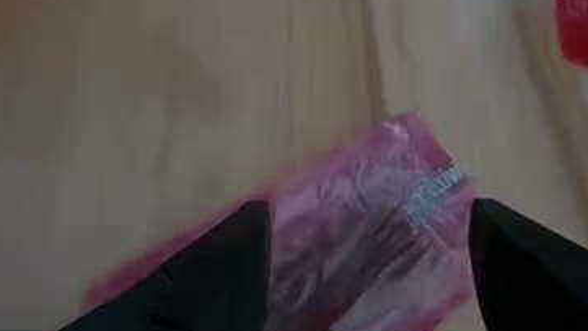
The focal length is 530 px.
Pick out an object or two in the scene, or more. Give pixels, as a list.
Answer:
- shiny purple-magenta packet [342, 261]

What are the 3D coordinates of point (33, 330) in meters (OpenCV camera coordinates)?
(-0.056, 0.035, 0.118)

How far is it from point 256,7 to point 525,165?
0.11 m

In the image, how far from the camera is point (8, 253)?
0.12 meters

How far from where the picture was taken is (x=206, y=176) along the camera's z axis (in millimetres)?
143

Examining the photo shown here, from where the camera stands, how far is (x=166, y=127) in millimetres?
145

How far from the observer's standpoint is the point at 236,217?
0.317ft

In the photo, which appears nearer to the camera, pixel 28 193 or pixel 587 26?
pixel 28 193

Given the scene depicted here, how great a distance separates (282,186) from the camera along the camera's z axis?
0.15 metres

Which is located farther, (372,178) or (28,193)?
(372,178)

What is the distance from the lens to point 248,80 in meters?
0.16

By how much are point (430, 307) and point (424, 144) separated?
4.9cm

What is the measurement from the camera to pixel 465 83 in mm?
187

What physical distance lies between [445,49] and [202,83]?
9.3 cm

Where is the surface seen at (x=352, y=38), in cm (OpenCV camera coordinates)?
(2.0, -4.4, 17.8)

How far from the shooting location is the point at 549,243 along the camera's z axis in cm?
8.2

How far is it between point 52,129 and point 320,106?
76mm

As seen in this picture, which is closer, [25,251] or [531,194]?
[25,251]
